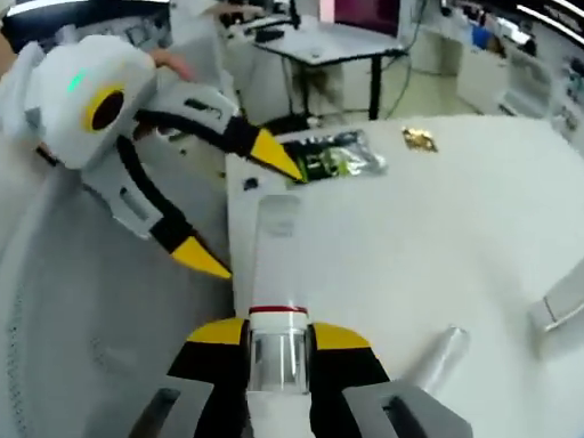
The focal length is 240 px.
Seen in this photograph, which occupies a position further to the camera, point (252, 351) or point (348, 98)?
point (348, 98)

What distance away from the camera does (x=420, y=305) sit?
0.21 metres

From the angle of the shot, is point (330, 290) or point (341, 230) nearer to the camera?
point (330, 290)

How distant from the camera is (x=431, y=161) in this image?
35.0cm

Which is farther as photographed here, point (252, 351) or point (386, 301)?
point (386, 301)

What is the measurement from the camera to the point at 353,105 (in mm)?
1807

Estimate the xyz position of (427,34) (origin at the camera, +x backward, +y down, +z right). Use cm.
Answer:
(-202.6, -229.7, 175.6)

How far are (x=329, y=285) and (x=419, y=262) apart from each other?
0.353ft

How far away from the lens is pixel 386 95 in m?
2.04

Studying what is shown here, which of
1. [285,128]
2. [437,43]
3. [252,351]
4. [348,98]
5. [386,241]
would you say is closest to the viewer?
[252,351]

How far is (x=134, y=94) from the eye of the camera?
92 mm

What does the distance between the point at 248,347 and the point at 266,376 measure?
17 mm

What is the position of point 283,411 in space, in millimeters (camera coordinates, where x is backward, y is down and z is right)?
(-166, 172, -5)

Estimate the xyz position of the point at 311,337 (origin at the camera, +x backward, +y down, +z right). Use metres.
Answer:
(-0.096, 0.051, 0.009)

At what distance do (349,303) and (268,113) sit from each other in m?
1.71

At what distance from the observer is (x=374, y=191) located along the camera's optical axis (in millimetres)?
317

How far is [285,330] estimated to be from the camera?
10.0 cm

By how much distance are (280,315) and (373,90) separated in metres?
0.78

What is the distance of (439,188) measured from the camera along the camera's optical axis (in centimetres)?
31.1

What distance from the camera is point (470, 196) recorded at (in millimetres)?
296

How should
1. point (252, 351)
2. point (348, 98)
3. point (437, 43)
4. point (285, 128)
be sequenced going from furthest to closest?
point (437, 43), point (348, 98), point (285, 128), point (252, 351)

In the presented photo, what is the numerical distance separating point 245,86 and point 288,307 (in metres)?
1.70

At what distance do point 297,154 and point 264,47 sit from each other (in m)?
0.37
